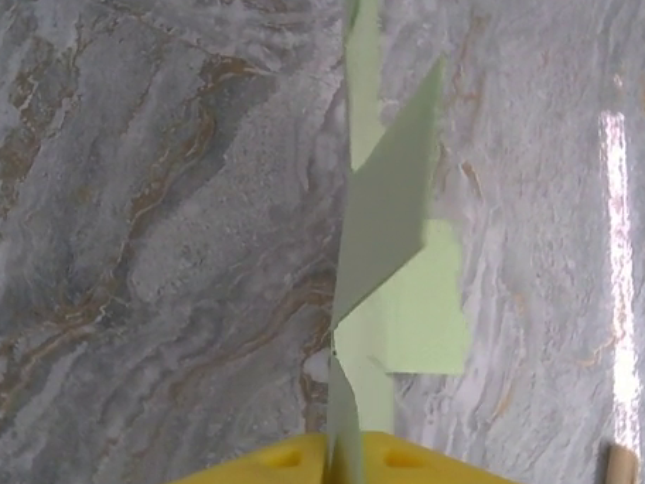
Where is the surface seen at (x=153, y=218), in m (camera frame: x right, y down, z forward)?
(-0.108, -0.015, 0.358)

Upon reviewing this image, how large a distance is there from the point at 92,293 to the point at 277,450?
1.014ft

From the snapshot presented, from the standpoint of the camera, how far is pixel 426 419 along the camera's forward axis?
330 millimetres

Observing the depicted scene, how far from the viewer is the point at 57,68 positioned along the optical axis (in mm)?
375

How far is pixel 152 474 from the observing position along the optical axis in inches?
13.39

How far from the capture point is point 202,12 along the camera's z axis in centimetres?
37.1

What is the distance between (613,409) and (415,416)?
4.62 inches

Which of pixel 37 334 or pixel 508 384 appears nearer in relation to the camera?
pixel 508 384

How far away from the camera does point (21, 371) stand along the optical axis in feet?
1.16

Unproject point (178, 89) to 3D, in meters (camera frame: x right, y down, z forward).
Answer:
(-0.094, -0.099, 0.366)

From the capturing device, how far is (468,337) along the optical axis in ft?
1.09

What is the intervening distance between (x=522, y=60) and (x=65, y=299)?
329 millimetres

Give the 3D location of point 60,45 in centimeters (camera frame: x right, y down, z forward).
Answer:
(-17.6, -13.2, 37.6)

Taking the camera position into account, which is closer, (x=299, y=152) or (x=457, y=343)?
(x=457, y=343)

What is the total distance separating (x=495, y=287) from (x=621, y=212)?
0.09 metres

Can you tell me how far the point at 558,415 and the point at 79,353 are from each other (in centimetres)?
29.7

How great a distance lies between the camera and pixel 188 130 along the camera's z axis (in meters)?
0.36

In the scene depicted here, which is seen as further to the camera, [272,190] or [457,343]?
[272,190]

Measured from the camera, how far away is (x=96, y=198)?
0.36 metres

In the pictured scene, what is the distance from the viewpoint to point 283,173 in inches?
13.96
